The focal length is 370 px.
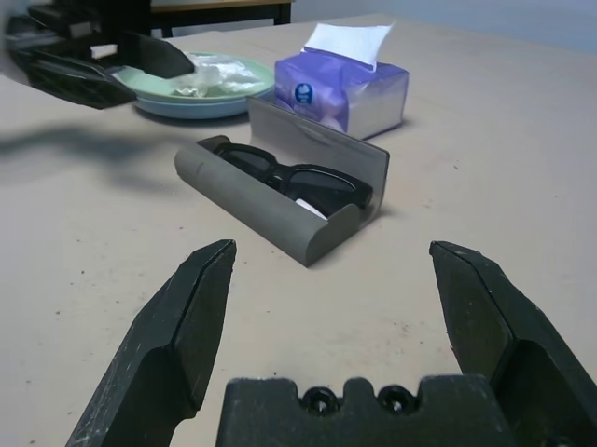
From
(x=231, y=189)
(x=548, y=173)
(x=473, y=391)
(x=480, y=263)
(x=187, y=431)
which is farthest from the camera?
(x=548, y=173)

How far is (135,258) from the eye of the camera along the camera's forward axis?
0.225 meters

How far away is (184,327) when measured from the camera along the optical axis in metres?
0.082

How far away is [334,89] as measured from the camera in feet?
1.178

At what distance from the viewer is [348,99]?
34.7 cm

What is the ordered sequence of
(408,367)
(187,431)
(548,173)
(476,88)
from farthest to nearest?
(476,88), (548,173), (408,367), (187,431)

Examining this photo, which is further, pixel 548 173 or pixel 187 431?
pixel 548 173

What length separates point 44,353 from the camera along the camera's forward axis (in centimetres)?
17.0

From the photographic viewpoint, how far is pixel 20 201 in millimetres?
264

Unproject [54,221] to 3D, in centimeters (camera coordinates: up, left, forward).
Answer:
(-0.1, 16.7, 24.9)

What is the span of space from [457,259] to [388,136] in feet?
1.041

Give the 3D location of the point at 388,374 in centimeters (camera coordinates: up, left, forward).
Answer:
(-7.4, -4.4, 17.3)

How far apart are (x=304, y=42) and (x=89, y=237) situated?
0.678 metres

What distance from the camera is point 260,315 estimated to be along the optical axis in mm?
197

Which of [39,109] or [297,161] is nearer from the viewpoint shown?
[297,161]

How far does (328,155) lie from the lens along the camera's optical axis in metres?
0.286

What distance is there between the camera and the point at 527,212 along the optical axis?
0.957ft

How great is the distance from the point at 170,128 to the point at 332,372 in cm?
30.9

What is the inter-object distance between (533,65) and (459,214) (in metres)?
0.618

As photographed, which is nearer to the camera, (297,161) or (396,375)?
(396,375)

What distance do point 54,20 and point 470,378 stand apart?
324 millimetres

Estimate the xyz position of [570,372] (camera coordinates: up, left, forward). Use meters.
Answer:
(-0.029, -0.052, 0.068)

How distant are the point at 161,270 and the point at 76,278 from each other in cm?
4.7
